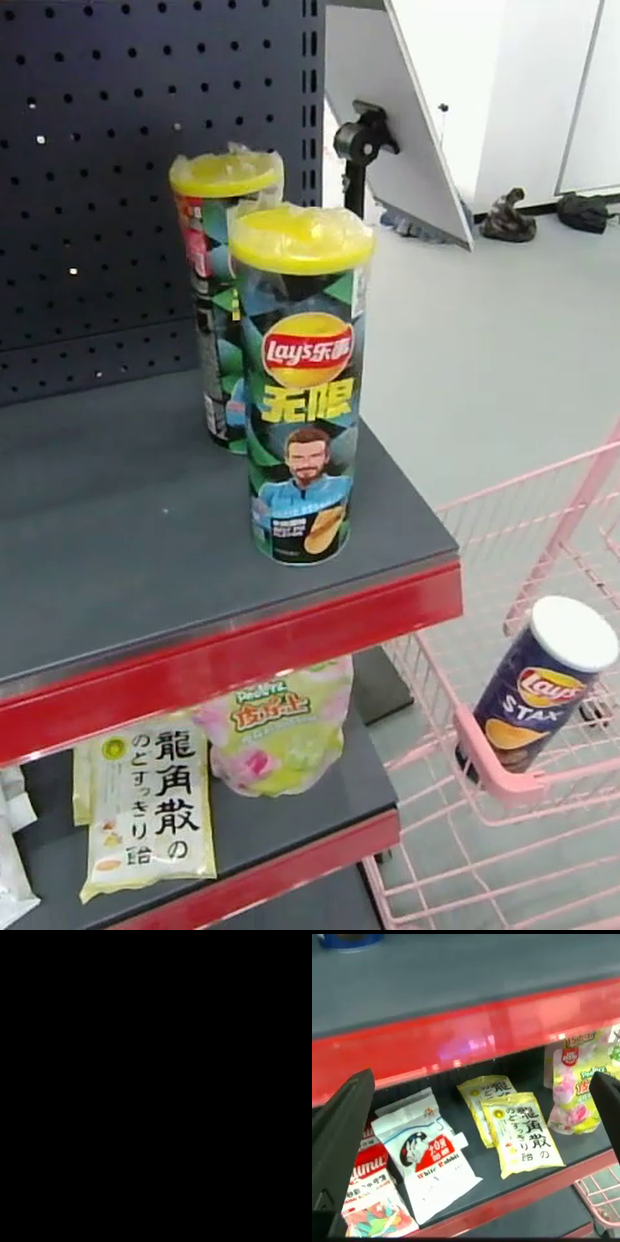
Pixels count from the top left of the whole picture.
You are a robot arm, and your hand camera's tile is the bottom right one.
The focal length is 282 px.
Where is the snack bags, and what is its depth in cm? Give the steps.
Pixel: (520, 1131)
Endpoints: (493, 1140), (547, 1125)
Apparent span = √((547 - 493)² + (1140 - 1125)²) = 56 px
Real span ≈ 12.4 cm
Depth = focal length × real span / apparent span = 282 × 12.4 / 56 = 62.4 cm
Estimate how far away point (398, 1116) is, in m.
0.571
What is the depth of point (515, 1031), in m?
0.216
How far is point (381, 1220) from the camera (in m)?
0.478
